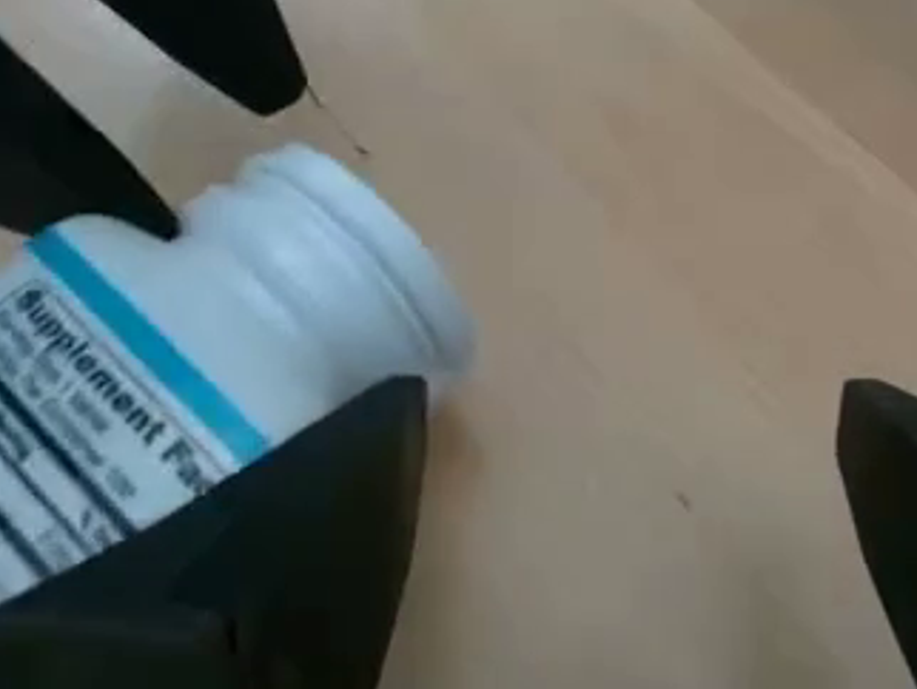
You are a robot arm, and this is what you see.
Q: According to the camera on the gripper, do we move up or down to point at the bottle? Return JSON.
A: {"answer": "up"}
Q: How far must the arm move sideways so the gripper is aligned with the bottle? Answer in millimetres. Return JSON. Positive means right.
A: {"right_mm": -55}
